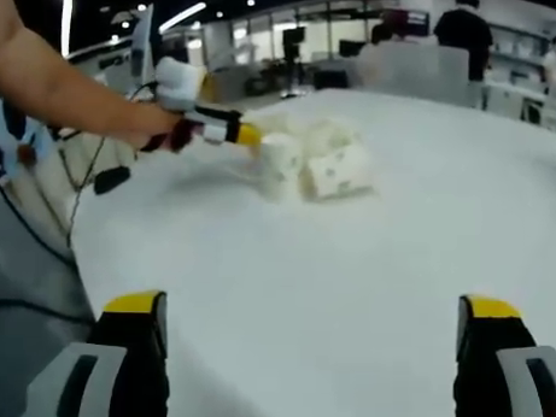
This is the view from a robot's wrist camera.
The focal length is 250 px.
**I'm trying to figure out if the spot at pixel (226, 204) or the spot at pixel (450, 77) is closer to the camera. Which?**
The spot at pixel (226, 204).

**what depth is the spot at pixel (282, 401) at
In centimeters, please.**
14.6 cm.

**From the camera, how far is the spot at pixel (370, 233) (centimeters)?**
28.3 cm.

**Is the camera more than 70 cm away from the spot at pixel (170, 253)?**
No.

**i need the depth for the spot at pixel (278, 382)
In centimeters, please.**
16.0 cm.

